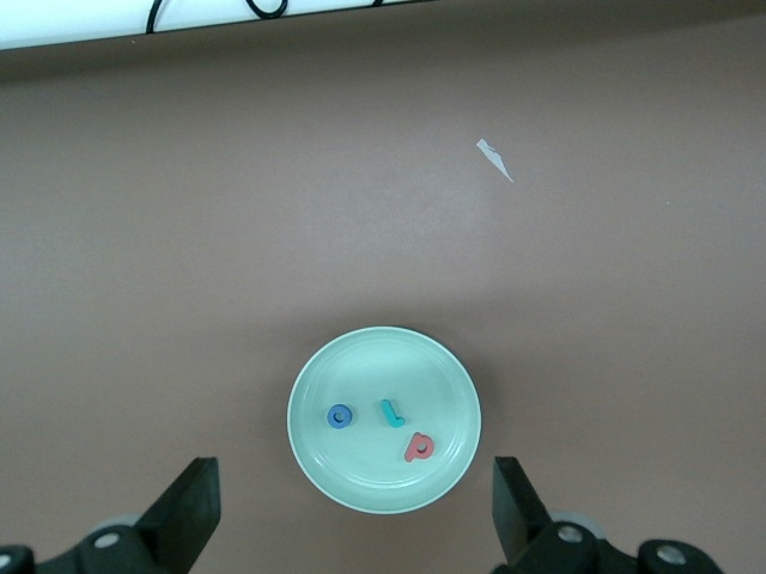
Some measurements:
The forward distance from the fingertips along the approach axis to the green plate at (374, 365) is 32cm.
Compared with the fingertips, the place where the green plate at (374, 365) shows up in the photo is higher.
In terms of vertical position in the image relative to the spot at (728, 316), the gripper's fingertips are further down.
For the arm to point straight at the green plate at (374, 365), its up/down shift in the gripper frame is 4cm down.
